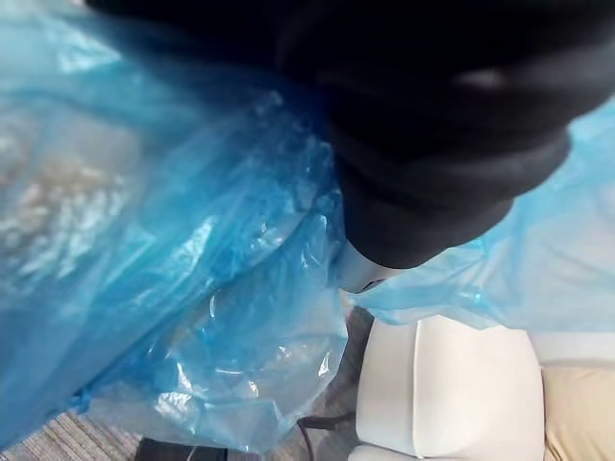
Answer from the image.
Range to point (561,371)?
83.6 cm.
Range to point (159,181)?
7.7 cm.
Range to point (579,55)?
3.9 cm.
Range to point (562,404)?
75.4 cm.
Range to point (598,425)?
68.7 cm.
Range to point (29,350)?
7.3 cm.
